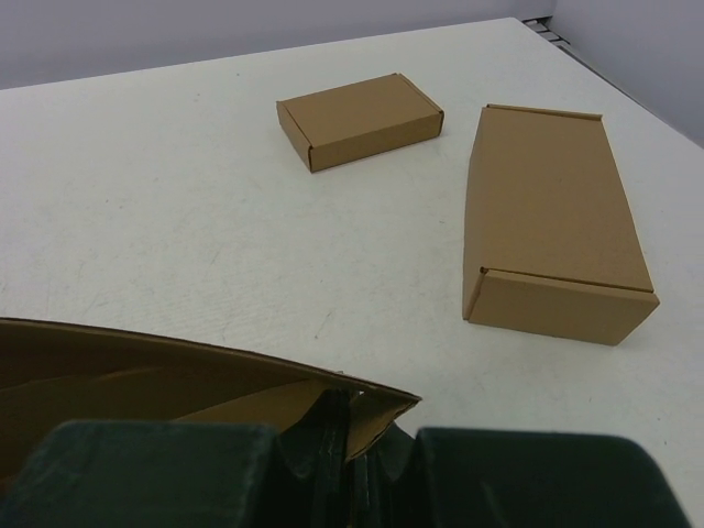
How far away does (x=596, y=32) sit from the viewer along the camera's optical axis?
1.807ft

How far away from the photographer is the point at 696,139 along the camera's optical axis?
0.444 meters

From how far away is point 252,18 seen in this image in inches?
20.80

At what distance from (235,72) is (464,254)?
0.360 meters

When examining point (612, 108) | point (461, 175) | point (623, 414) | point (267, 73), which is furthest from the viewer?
point (267, 73)

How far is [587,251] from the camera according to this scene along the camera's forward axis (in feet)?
0.799

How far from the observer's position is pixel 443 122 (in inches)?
16.81

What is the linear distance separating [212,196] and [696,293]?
36.2 cm

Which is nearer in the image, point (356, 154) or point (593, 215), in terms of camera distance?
point (593, 215)

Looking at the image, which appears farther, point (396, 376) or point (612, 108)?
point (612, 108)

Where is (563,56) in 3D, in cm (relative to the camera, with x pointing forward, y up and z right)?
(52.0, 25.0, 26.0)

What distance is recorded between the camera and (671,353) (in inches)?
10.17

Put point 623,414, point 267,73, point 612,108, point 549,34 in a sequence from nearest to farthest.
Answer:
point 623,414 < point 612,108 < point 267,73 < point 549,34

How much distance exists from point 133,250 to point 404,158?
236mm

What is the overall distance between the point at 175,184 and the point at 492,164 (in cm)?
25.8

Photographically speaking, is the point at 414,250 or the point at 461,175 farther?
the point at 461,175

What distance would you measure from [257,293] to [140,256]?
97 mm

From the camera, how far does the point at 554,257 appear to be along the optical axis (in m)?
0.241

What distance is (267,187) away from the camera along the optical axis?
14.37 inches

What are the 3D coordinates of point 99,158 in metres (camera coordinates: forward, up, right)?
(0.395, 0.095, -0.231)

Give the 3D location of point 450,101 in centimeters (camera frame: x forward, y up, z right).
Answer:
(45.4, 16.9, 10.6)

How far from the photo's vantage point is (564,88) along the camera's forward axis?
47.0 cm

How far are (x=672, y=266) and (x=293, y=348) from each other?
0.271m
